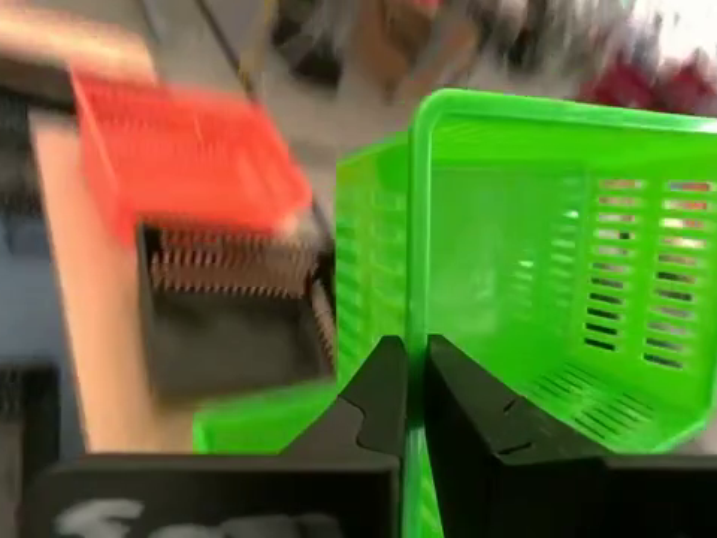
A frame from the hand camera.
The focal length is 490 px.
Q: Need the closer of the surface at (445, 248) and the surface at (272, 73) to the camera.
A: The surface at (445, 248)
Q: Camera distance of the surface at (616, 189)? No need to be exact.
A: 200 mm
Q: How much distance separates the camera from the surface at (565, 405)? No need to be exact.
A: 193 mm
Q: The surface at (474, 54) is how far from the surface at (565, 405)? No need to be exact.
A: 3856 mm
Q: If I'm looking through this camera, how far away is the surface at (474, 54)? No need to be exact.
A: 3591 mm
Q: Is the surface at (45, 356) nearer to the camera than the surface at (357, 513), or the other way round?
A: The surface at (357, 513)
